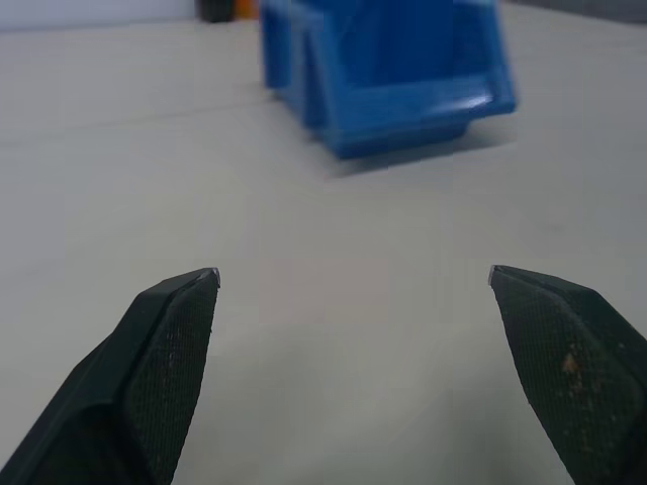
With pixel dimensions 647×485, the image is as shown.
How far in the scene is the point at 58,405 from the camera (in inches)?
2.29

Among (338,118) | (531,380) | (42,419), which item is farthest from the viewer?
(338,118)

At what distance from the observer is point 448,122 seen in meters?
0.237

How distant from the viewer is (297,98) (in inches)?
10.09

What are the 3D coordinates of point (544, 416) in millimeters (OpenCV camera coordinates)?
(44, 34, 78)

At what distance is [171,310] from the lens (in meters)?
0.073

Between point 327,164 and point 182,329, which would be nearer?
point 182,329

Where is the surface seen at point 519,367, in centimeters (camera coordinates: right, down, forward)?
(4.4, 2.8, 8.9)

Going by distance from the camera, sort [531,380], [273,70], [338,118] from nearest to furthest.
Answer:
[531,380], [338,118], [273,70]

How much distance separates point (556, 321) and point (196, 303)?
72mm

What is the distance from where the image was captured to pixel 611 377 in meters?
0.061

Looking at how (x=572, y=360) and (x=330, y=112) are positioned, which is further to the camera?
(x=330, y=112)

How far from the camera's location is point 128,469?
0.060m

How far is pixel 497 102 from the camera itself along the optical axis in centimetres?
24.2

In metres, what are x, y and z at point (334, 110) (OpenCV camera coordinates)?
(0.006, -0.072, 0.214)

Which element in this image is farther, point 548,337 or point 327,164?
point 327,164

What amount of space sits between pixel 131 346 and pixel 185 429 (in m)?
0.024

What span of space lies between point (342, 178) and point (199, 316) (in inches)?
5.93

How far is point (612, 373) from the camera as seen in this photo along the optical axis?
0.060 meters

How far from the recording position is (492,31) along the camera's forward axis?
248 mm

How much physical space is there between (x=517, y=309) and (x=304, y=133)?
205mm
